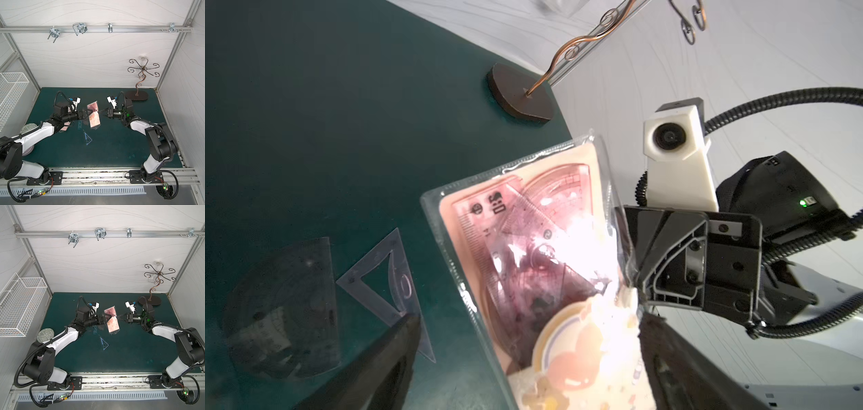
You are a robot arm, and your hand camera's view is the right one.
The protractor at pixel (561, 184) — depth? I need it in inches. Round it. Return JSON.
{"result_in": 4}
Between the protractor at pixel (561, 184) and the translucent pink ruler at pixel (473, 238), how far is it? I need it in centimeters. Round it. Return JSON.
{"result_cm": 5}
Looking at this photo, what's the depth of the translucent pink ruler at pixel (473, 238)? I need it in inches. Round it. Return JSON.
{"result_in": 4}
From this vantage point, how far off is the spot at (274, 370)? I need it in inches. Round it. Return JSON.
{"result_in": 6}
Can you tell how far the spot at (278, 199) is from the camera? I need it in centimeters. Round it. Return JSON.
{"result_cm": 19}
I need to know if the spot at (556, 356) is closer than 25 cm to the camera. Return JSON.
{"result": true}
